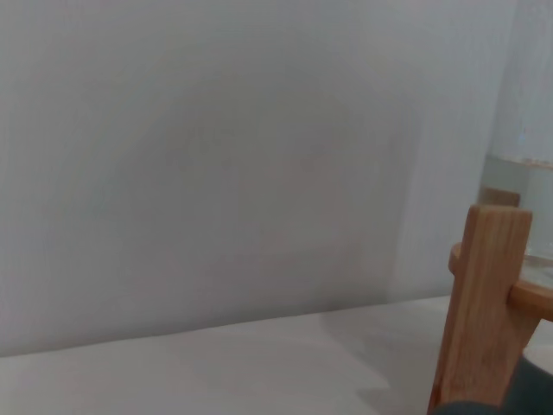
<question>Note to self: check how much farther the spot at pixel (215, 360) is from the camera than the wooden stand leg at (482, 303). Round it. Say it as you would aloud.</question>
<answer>Nine centimetres</answer>
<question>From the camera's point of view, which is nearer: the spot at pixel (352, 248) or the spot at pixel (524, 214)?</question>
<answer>The spot at pixel (524, 214)</answer>
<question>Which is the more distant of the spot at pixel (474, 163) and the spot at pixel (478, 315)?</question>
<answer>The spot at pixel (474, 163)</answer>
